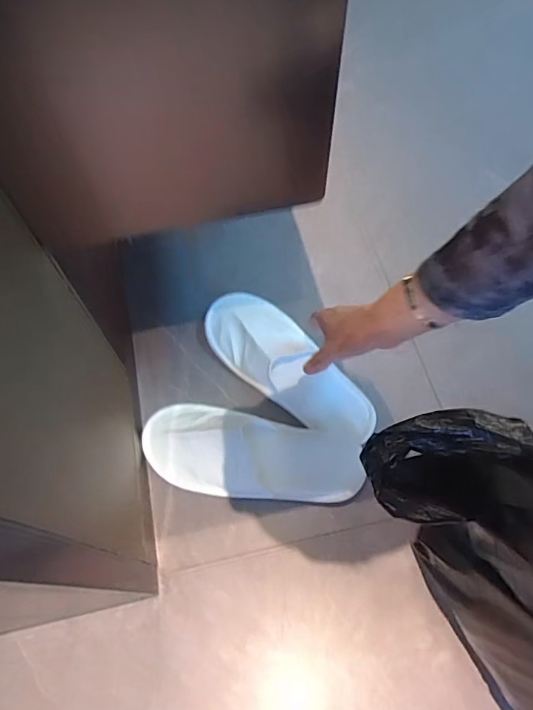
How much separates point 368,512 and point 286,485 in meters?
0.105

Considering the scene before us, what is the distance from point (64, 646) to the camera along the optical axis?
1.722 feet

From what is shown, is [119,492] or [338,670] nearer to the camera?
[338,670]

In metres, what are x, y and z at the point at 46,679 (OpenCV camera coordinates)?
(-0.237, 0.350, 0.514)

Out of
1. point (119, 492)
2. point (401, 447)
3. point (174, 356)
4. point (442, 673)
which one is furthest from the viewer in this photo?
point (174, 356)

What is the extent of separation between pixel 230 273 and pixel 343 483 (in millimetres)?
354

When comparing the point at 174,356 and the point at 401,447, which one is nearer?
the point at 401,447

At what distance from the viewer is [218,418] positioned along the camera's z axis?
0.617 meters

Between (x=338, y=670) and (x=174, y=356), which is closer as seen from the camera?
(x=338, y=670)

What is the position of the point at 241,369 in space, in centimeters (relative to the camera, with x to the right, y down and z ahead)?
(-3.6, 2.0, 66.7)

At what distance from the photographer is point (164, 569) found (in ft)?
1.837

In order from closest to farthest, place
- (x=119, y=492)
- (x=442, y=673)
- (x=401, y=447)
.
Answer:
(x=401, y=447) → (x=442, y=673) → (x=119, y=492)

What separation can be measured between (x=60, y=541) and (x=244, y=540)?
21.3 centimetres

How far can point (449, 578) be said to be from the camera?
465 millimetres

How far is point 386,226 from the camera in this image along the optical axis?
2.623ft

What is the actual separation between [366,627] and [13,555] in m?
0.401

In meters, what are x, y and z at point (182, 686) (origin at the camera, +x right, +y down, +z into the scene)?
(-0.091, 0.359, 0.517)

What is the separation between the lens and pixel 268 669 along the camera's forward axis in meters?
0.524

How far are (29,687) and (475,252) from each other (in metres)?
0.616

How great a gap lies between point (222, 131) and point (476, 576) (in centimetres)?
59.4

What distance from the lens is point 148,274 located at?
703mm

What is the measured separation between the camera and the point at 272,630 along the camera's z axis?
1.770 feet

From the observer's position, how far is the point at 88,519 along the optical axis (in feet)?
1.881
